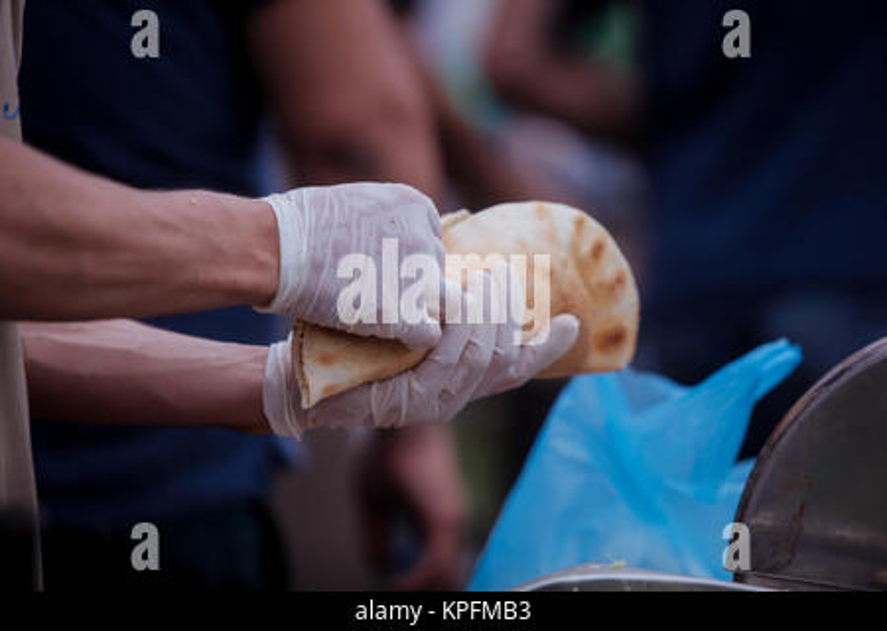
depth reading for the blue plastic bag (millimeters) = 1001
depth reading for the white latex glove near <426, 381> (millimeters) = 911
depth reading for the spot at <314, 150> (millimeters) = 1226
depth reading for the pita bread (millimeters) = 926
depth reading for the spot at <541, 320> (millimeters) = 928
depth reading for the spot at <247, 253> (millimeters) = 845
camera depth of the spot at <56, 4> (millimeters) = 1055
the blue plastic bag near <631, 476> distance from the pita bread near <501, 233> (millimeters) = 184
